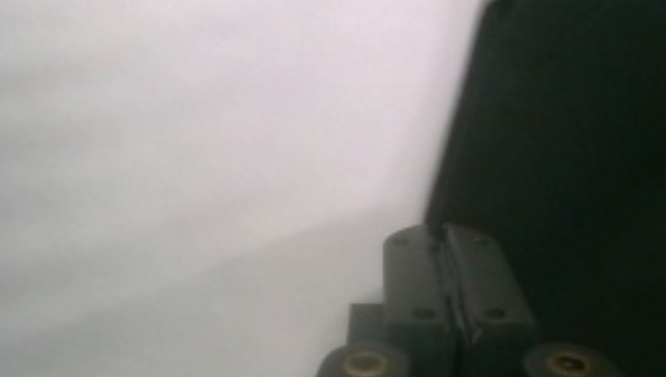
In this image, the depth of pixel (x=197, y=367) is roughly 10.5 centimetres.
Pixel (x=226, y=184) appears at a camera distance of 12.3 centimetres.
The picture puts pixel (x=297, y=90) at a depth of 13.6 centimetres.
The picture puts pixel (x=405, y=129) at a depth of 13.4 centimetres.
